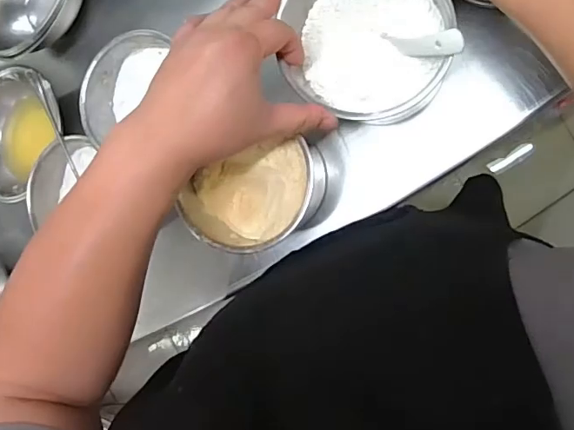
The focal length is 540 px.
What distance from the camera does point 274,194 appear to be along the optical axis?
45.9cm

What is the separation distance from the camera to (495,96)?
0.53m

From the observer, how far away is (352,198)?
0.50 meters

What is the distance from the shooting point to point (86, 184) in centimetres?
32.1

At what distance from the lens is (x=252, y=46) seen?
343mm
